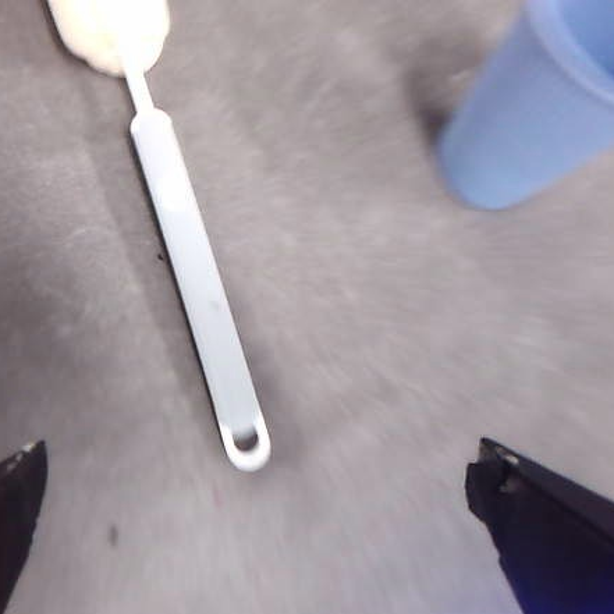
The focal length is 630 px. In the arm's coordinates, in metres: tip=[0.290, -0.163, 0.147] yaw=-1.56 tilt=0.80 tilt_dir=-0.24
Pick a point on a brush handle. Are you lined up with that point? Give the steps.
Brush handle: pixel (197, 265)
Spot straight below the gripper: (180, 533)
Gap right in the picture ≈ -0.002 m
Gap up in the picture ≈ 0.111 m
Picture right, in the arm's axes = (cos(yaw), sin(yaw)) = (cos(-1.56), sin(-1.56)) = (0.011, -1.000)
Picture up, in the arm's axes = (-sin(yaw), cos(yaw)) = (1.000, 0.011)
Move = gap right × picture right + gap up × picture up = -0.002 × (0.011, -1.000) + 0.111 × (1.000, 0.011) = (0.111, 0.003) m
New position = tip + move = (0.290, -0.163) + (0.111, 0.003) = (0.401, -0.160) m
Distance to move = √(0.111² + 0.003²) = 0.111 m
Lined up (within 0.02 m)? 0.111 ≥ 0.02, so no
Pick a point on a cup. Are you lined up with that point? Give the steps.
Cup: pixel (567, 99)
Spot straight below the gripper: (180, 533)
Gap right in the picture ≈ 0.144 m
Gap up in the picture ≈ 0.170 m
Picture right, in the arm's axes = (cos(yaw), sin(yaw)) = (cos(-1.56), sin(-1.56)) = (0.011, -1.000)
Picture up, in the arm's axes = (-sin(yaw), cos(yaw)) = (1.000, 0.011)
Move = gap right × picture right + gap up × picture up = 0.144 × (0.011, -1.000) + 0.170 × (1.000, 0.011) = (0.172, -0.142) m
New position = tip + move = (0.290, -0.163) + (0.172, -0.142) = (0.462, -0.305) m
Distance to move = √(0.172² + (-0.142)²) = 0.223 m
Lined up (within 0.02 m)? 0.223 ≥ 0.02, so no
